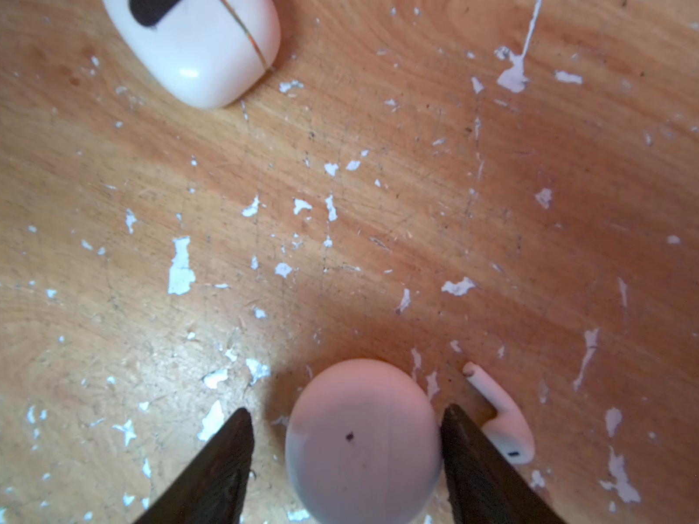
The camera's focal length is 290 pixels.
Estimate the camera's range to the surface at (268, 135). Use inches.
4.3
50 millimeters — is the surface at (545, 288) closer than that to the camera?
No.
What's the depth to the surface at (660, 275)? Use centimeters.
11.0
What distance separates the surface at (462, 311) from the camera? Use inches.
4.3
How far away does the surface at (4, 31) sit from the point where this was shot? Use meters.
0.107
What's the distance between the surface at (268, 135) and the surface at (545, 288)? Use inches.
4.6
